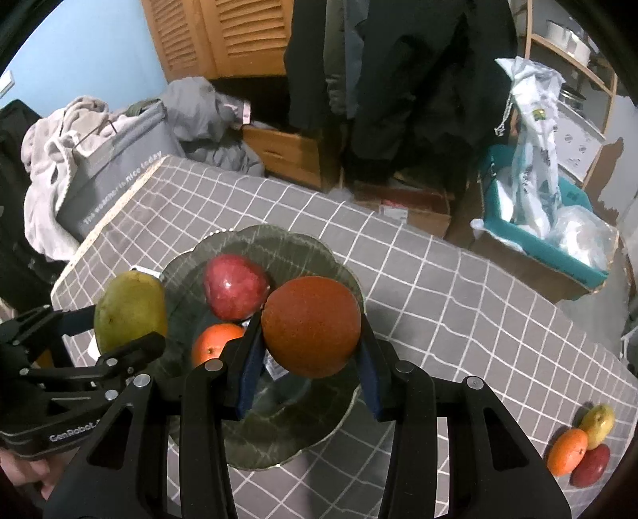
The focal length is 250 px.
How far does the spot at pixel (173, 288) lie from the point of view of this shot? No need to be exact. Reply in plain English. Looks like 29 cm.
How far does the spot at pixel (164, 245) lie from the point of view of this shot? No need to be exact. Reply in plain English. Looks like 33 cm.
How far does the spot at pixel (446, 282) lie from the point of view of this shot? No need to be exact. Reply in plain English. Looks like 23 cm.
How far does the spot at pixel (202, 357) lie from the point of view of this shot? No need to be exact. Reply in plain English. Looks like 19 cm.
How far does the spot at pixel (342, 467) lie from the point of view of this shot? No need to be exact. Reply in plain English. Looks like 15 cm.
